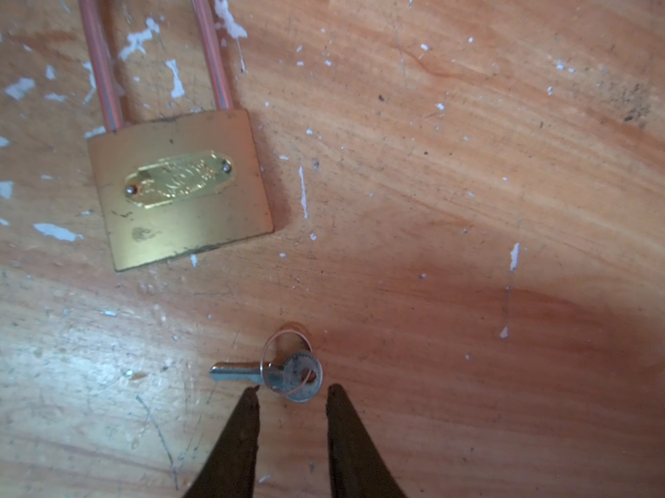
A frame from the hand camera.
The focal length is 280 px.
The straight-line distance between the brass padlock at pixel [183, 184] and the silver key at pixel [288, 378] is 8 centimetres.
